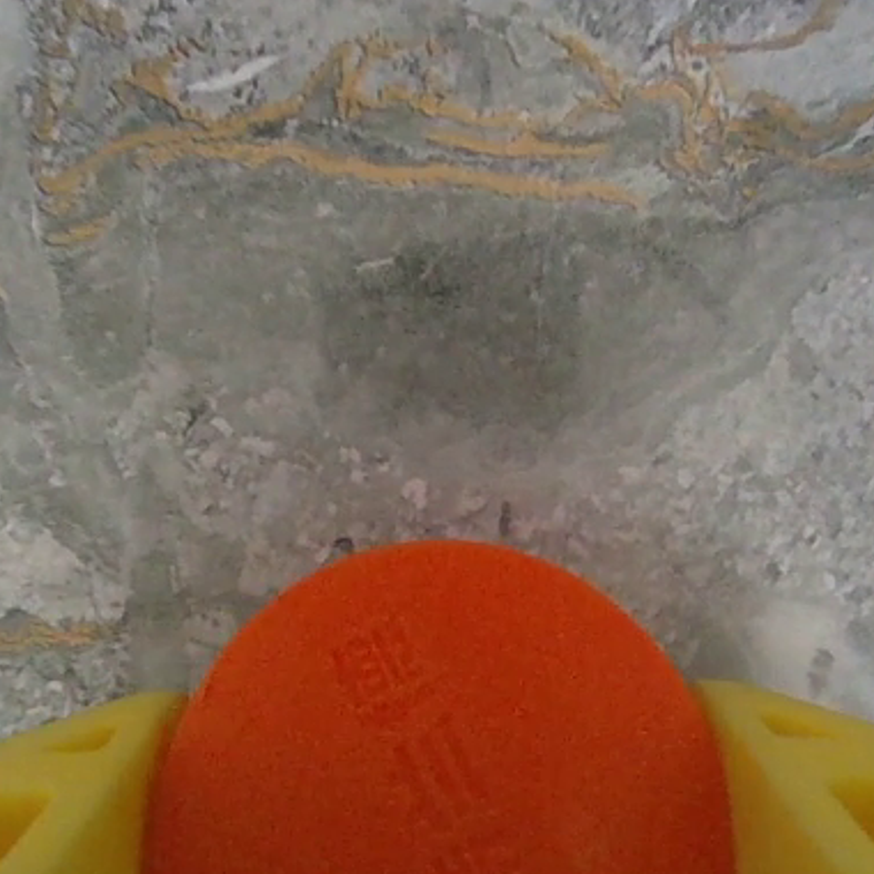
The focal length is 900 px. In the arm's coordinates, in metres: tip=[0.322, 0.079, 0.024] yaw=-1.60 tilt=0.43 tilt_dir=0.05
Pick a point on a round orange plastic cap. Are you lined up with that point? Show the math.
Round orange plastic cap: at (438, 750)
Going straight down, the gripper lands at: (438, 734)
Error right in the image ≈ 0.000 m
Error up in the image ≈ 0.004 m
Image right, in the arm's axes = (cos(yaw), sin(yaw)) = (cos(-1.60), sin(-1.60)) = (-0.029, -1.000)
Image up, in the arm's axes = (-sin(yaw), cos(yaw)) = (1.000, -0.029)
Move = error right × image right + error up × image up = 0.000 × (-0.029, -1.000) + 0.004 × (1.000, -0.029) = (0.004, 0.000) m
Goal = tip + move = (0.322, 0.079) + (0.004, 0.000) = (0.326, 0.079) m
Distance to move = √(0.004² + 0.000²) = 0.004 m
Lined up (within 0.02 m)? 0.004 < 0.02, so yes
